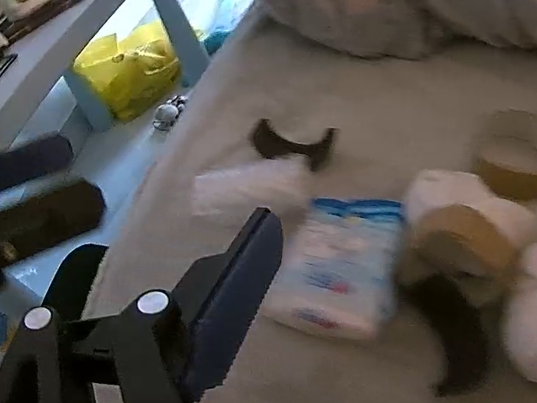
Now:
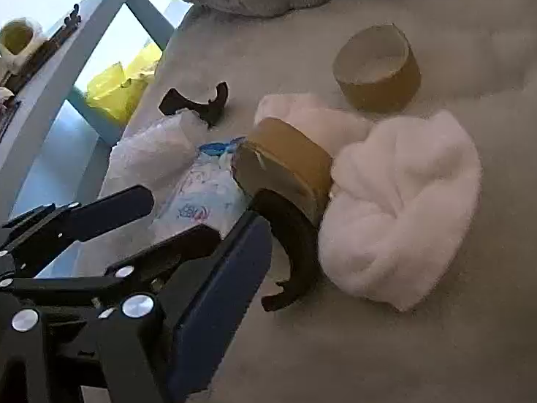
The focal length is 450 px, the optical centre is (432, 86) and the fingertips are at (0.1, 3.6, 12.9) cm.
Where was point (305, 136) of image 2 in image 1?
[500, 229]
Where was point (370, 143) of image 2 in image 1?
out of view
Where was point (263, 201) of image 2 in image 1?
[430, 283]
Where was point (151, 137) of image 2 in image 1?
[253, 179]
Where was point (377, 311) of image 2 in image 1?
out of view
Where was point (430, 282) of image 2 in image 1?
out of view
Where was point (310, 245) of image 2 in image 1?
[472, 328]
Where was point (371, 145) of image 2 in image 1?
out of view
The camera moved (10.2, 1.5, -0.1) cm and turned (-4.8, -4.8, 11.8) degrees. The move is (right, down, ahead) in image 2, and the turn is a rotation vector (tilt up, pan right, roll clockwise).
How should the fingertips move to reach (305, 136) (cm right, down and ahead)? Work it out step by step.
Same point in image 1: (500, 229)
Lens distortion: small
Without the rotation = (500, 229) rotated by (4.8, 4.8, -11.8) degrees = (561, 170)
Parallax in x = 561 − 305 = 256 px
Pixels from centre = 561 − 432 = 129 px
Depth = (focal length × move right − pixels from centre × move ahead) / parallax = (450 × 10.2 − 129 × (-0.1)) / 256 = (4590 − (-12.9)) / 256 = 4602.9 / 256 = 18.0 cm
Right of the camera ≈ -5.3 cm
Down from the camera ≈ 2.1 cm
From the fingertips = (right, down, depth) − fingertips = (-5.3, 2.1, 18.0) − (0.1, 3.6, 12.9) = (-5.4, -1.5, 5.1) cm
Between the fingers? no
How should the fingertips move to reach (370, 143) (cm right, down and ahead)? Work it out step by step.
Same point in image 1: out of view, so can't triangulate
Estimated depth ≈ 16.1 cm
Right of the camera = (x − centre x) × depth / focal length = (370 − 432) × 16.1 / 450 = -2.2 cm
Down from the camera = (y − centre y) × depth / focal length = (143 − 86) × 16.1 / 450 = 2.0 cm
From the fingertips = (right, down, depth) − fingertips = (-2.2, 2.0, 16.1) − (0.1, 3.6, 12.9) = (-2.3, -1.6, 3.2) cm
Between the fingers? no
